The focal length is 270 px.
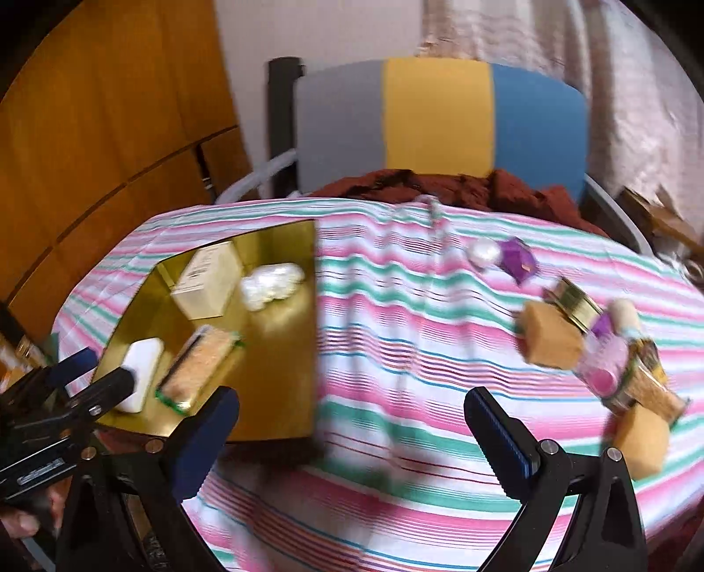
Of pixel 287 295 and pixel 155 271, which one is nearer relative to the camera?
pixel 287 295

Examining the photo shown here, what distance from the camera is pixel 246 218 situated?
50.3 centimetres

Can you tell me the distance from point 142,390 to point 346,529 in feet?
0.817

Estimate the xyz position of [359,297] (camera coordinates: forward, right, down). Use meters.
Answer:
(0.279, 0.009, -0.010)

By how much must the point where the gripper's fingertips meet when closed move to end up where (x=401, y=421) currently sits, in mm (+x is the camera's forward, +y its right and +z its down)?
(63, 38, 50)

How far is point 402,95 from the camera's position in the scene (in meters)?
0.702

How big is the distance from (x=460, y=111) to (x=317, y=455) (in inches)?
38.57

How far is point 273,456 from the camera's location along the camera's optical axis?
185 mm

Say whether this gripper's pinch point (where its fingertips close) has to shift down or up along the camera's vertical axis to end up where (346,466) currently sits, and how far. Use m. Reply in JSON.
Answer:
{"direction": "down", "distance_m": 0.078}

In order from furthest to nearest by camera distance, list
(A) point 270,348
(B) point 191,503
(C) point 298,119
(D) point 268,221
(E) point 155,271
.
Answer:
(C) point 298,119, (D) point 268,221, (E) point 155,271, (A) point 270,348, (B) point 191,503

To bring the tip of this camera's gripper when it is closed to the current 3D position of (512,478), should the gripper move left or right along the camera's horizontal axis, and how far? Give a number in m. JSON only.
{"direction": "right", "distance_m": 0.050}

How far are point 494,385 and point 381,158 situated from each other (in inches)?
35.18

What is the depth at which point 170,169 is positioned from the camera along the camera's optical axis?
33.86 inches

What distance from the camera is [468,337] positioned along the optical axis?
0.239 metres

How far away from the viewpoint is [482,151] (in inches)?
28.19

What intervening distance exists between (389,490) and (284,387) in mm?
127

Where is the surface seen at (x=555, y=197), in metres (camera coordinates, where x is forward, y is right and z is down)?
(0.379, 0.394, -0.213)

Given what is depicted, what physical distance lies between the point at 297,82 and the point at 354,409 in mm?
1171

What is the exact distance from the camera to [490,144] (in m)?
0.690

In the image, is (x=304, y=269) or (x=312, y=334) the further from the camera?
(x=304, y=269)

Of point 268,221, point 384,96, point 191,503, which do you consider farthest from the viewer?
point 384,96

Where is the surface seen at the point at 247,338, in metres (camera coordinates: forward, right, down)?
(0.275, -0.110, 0.033)

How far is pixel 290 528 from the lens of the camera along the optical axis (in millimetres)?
144

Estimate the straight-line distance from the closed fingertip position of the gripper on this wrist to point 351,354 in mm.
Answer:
110

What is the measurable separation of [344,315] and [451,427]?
0.497 ft

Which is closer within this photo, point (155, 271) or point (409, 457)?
point (409, 457)

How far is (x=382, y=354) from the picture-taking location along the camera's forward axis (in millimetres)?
237
